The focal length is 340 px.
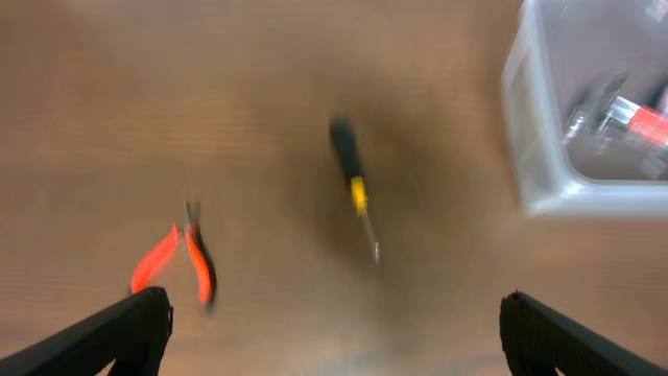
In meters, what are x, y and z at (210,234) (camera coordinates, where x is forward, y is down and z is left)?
(0.352, 0.047, 0.132)

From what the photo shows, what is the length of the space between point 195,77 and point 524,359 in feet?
1.48

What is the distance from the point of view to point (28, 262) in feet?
1.20

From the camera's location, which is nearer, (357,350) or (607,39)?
(357,350)

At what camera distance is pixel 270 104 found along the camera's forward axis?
1.312 ft

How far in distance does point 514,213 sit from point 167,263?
34.7cm

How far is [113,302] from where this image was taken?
0.34 m

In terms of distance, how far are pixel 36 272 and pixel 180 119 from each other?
22.4 cm

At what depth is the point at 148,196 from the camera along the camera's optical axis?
14.83 inches

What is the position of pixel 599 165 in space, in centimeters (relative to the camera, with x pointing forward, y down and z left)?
(32.6, -2.3, -25.5)

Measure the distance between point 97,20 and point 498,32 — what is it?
55.3cm

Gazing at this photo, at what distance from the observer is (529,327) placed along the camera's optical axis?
0.08 m

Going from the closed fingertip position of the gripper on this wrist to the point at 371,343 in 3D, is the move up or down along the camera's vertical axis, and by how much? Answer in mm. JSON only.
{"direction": "down", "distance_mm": 102}

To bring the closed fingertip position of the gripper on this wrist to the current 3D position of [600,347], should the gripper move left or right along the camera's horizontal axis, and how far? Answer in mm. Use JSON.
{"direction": "right", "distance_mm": 51}

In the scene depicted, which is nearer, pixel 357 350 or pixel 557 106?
pixel 357 350

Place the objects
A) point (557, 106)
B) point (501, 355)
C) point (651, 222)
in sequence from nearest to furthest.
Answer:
point (501, 355), point (651, 222), point (557, 106)

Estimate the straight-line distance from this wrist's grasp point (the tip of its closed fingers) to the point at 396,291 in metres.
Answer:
0.23

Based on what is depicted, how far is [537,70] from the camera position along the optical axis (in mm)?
263

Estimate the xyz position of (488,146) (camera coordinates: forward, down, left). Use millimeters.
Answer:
(348, -43, -157)

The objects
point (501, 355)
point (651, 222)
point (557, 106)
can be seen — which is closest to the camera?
point (501, 355)

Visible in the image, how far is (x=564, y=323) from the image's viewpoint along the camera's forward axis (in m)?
0.07

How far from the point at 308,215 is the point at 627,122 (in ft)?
1.10

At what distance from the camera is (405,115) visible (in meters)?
0.37

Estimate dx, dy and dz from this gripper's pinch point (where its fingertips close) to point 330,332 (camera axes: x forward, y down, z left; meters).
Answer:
(0.208, 0.095, 0.005)

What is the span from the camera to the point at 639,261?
0.963 feet

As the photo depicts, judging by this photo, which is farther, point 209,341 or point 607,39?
point 607,39

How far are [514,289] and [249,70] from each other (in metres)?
0.38
